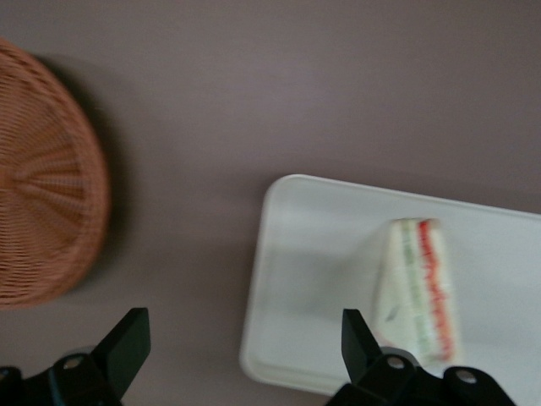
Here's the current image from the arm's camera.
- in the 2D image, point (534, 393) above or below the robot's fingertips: below
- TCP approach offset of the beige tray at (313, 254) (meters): 0.205
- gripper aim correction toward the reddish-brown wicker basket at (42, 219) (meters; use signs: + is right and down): (-0.256, -0.002)
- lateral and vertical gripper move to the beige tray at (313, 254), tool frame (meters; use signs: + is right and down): (0.059, 0.035)
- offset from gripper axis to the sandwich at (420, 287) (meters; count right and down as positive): (0.162, 0.055)
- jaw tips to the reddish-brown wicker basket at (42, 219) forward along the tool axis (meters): 0.223
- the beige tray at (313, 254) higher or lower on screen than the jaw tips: higher
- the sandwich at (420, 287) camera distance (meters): 0.330
